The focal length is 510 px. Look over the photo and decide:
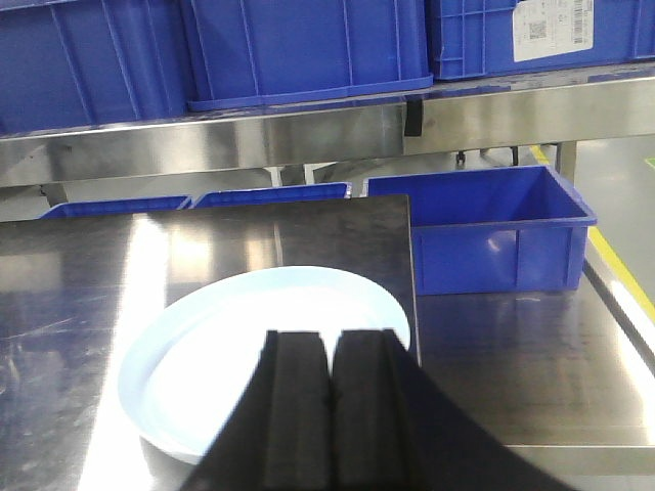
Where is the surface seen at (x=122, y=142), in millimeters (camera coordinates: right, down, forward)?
(-243, -103, 607)

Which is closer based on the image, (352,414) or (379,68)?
(352,414)

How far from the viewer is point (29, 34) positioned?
0.649m

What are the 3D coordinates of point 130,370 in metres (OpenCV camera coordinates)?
(-0.125, 0.089, 0.327)

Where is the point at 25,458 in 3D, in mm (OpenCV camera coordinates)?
(-172, 130, 293)

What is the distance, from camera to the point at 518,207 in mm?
1262

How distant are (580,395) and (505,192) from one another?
557 mm

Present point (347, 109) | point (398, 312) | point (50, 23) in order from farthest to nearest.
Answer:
1. point (50, 23)
2. point (347, 109)
3. point (398, 312)

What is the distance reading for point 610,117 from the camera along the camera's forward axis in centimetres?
52.0

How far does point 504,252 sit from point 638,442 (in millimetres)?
439

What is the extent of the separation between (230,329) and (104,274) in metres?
0.194

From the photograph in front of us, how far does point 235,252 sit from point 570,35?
52.1cm

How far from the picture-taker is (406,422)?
0.082 meters

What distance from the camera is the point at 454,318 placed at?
1064 mm

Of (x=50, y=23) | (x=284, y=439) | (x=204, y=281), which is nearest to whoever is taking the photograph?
(x=284, y=439)

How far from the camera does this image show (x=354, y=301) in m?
0.379

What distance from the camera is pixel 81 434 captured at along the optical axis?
1.003 feet

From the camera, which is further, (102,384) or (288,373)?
(102,384)

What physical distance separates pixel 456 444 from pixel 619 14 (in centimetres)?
75.1

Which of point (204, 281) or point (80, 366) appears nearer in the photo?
point (80, 366)

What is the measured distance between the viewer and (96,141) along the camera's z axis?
612 millimetres

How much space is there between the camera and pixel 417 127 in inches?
21.52

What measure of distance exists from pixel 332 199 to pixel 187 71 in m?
0.321
